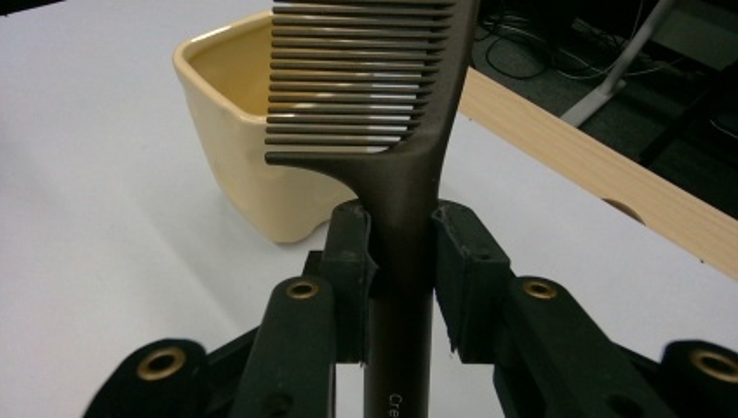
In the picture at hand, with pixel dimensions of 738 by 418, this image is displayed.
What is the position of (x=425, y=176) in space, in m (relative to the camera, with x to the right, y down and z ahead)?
(0.014, -0.008, 0.094)

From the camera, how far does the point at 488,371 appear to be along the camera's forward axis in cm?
21.2

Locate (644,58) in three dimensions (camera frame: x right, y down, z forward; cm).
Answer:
(108.8, -59.0, 147.6)

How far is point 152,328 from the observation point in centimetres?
21.3

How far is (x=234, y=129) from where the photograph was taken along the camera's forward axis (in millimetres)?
169

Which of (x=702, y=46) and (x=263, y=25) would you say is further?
(x=702, y=46)

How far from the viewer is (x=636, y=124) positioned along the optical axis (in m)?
1.385

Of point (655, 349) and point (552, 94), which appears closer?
point (655, 349)

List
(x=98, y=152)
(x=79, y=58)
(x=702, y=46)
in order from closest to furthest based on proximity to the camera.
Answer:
1. (x=98, y=152)
2. (x=79, y=58)
3. (x=702, y=46)

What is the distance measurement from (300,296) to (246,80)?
19.7cm

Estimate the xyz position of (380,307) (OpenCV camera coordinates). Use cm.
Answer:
(0.3, 2.5, 9.7)

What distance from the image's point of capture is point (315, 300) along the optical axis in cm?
6.8

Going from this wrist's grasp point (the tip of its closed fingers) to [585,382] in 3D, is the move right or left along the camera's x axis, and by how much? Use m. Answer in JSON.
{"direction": "right", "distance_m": 0.019}

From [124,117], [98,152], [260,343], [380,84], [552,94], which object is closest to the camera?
[260,343]

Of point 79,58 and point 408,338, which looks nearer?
point 408,338

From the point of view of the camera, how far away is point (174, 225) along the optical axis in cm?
25.4

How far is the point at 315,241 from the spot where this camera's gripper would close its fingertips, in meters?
0.149

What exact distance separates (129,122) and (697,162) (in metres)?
1.643

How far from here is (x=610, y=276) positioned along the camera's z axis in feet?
0.837

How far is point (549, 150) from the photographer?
356 mm

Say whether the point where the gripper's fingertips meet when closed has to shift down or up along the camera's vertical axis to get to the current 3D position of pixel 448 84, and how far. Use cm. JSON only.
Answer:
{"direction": "up", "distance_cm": 3.7}

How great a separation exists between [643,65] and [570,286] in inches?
64.97

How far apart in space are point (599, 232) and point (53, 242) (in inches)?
14.65

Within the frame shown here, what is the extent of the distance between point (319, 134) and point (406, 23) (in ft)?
0.113

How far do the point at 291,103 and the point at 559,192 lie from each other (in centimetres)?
26.2

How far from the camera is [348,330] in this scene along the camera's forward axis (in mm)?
76

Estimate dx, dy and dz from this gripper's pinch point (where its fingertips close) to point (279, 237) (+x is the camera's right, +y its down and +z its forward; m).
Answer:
(-0.065, 0.012, 0.125)
